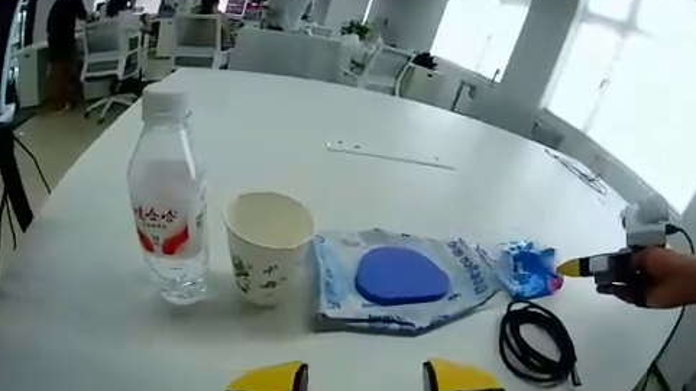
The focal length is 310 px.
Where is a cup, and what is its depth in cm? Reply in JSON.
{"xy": [268, 226], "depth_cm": 24.4}
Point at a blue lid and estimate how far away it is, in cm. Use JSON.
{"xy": [394, 275], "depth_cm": 31.2}
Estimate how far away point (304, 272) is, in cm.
29.5
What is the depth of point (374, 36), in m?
3.332
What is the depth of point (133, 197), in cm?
15.2
